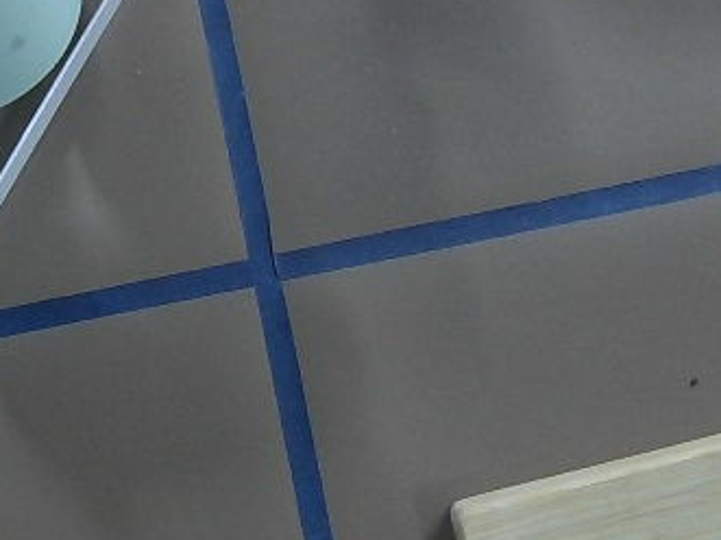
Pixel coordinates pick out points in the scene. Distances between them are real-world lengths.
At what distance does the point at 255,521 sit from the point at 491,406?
0.09m

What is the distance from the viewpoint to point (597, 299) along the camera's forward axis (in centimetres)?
35.7

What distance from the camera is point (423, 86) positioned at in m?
0.36

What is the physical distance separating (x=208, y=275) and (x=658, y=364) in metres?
0.16

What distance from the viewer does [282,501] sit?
0.35 meters

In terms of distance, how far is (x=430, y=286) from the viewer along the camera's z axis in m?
0.35

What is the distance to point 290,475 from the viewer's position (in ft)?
1.14

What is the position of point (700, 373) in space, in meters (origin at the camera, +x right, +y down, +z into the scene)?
(0.114, 0.035, 0.358)

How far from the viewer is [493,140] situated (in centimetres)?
35.7

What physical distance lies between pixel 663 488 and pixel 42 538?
20.5cm

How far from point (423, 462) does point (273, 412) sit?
5.3 centimetres

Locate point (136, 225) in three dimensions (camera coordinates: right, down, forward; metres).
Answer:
(-0.078, -0.015, 0.348)

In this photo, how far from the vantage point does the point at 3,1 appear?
239 millimetres

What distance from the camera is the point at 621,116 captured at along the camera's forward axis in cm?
36.1

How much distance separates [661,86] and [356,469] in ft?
0.56

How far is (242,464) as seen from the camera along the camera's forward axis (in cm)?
34.6

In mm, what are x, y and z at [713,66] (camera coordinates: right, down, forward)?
(122, -71, 364)
